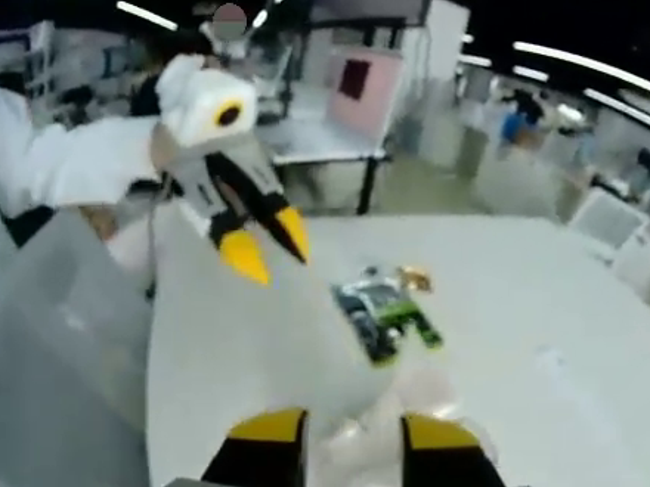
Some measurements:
Which is the closer of the two, the point at (424, 6) or the point at (485, 177)?
=> the point at (424, 6)
Determine whether the point at (195, 399) is positioned at a distance of less than 200 mm from the camera. Reply YES or NO.
=> NO
the point at (514, 70) further from lens than the table seen at (575, 387)
Reply YES or NO.
=> YES
Work out how much farther the point at (573, 189) lies from the camera than the point at (123, 471) does. Give it in millimeters. No need to be exact.
=> 1755 mm
What's the range from the camera to the point at (222, 292) in millimeters? No need to be exact.
=> 460 mm
Distance, the point at (485, 177) to the table seen at (575, 387) in millimeters? No need to be exact.
=> 2828 mm
